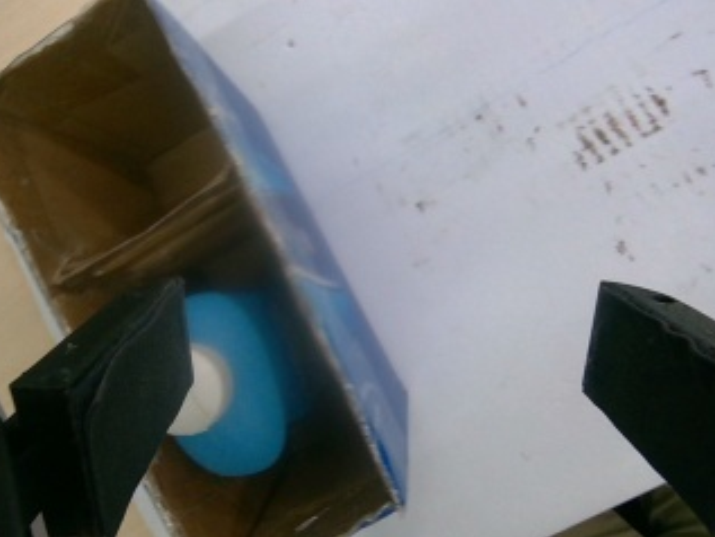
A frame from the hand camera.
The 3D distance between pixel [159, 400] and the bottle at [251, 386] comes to 11.9 cm.
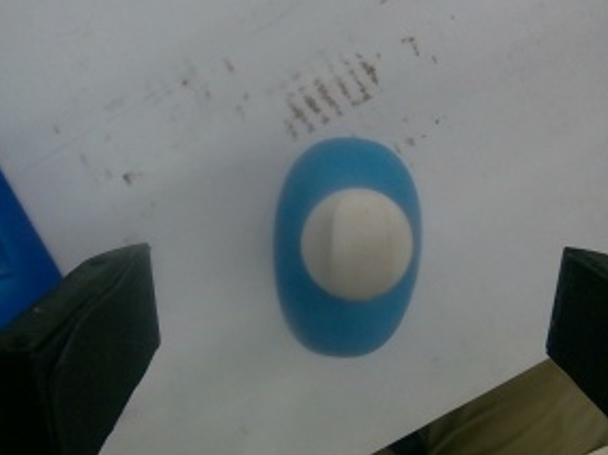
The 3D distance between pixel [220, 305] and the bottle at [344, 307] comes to 19.8 cm.
